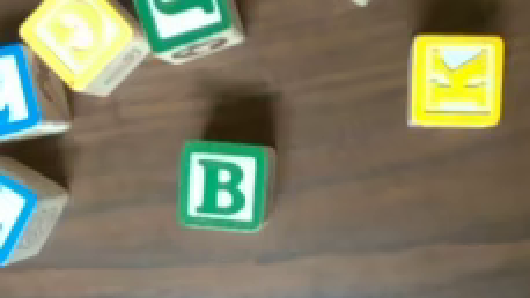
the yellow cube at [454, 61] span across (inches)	1.2
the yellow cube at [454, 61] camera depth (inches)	10.1
